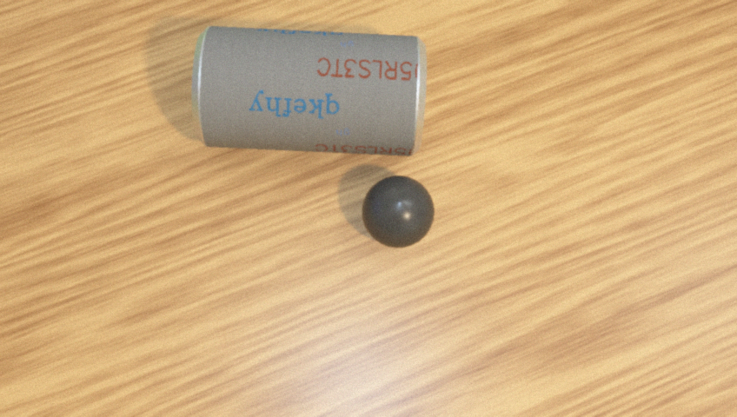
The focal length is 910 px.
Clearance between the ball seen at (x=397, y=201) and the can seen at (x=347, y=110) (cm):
1.2
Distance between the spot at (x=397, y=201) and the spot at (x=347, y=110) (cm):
5.4
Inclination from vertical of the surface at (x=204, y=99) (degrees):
54
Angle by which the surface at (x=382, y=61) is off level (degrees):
7
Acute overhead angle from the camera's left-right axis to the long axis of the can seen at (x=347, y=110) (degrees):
2
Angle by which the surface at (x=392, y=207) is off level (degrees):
16
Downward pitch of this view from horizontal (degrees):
72
